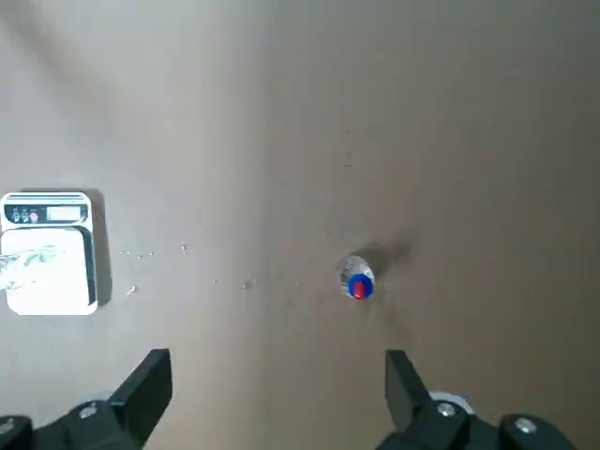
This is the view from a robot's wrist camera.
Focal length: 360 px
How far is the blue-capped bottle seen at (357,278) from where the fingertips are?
36.6 centimetres.
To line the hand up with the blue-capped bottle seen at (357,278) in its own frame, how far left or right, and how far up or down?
8.6 centimetres to the right; 6.0 centimetres down.
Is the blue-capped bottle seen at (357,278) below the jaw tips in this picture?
No.
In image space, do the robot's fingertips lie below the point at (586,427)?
No.
